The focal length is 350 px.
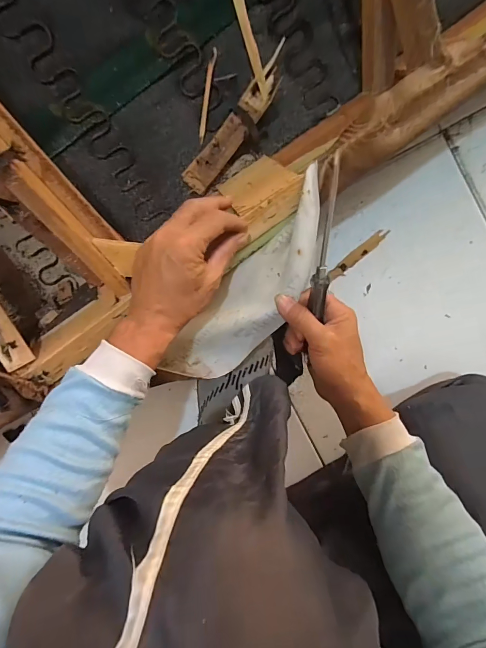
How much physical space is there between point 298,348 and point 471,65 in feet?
1.143

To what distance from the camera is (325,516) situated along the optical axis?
0.445 m

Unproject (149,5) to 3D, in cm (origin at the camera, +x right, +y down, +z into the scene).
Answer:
(-10.7, -36.6, 38.6)

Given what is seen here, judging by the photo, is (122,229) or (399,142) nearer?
(399,142)

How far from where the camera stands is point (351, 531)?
41.5 centimetres

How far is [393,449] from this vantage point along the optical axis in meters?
0.356

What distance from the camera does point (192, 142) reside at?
1.487 ft

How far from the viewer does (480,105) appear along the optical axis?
0.507m

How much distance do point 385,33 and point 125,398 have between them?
1.591 feet

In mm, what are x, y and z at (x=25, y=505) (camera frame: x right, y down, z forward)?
(-170, 141, 271)

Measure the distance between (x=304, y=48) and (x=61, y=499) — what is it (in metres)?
0.580

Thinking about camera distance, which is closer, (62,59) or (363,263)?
(62,59)

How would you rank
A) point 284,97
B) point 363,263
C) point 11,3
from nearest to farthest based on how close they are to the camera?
point 11,3 < point 284,97 < point 363,263

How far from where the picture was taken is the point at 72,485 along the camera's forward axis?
293 mm

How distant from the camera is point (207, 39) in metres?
0.412

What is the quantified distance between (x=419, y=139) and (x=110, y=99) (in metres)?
0.446

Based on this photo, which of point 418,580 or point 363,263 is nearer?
point 418,580

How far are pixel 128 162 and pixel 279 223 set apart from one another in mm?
227

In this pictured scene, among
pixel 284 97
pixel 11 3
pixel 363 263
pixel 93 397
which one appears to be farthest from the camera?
pixel 363 263

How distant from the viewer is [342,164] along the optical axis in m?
0.376

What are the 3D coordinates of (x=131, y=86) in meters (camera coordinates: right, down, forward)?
(-0.137, -0.292, 0.416)

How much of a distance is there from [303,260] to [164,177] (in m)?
0.230

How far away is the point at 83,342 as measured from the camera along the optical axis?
1.302 feet
